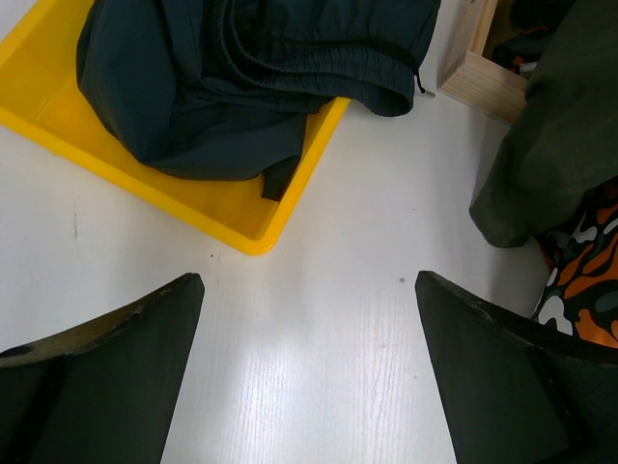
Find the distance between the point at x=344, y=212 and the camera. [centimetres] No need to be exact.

38

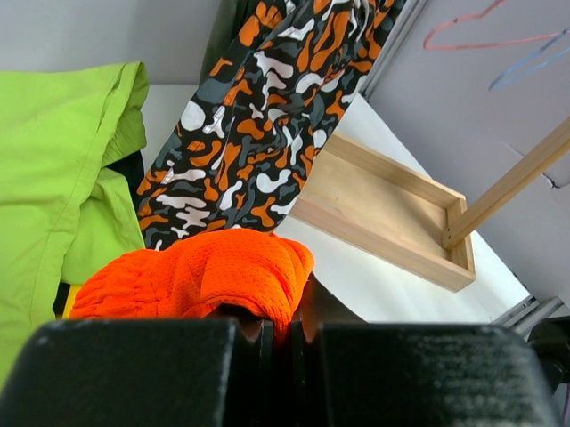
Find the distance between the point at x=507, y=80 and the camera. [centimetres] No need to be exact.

77

